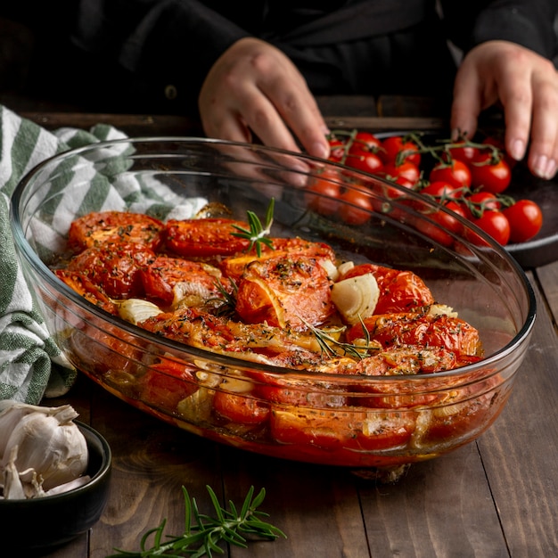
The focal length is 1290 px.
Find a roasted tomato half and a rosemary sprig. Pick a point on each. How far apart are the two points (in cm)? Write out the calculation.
Roasted tomato half: at (114, 230), depth: about 77.8 cm
Rosemary sprig: at (341, 346), depth: about 67.6 cm
Offset in the image plane: about 14.7 cm
Depth offset = 77.8 - 67.6 = 10.2 cm
Total distance = sqrt(offset in the image plane^2 + depth offset^2) = sqrt(14.7^2 + 10.2^2) = 17.9 cm
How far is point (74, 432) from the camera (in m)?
0.613
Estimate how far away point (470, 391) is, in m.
0.641
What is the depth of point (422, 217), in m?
0.799
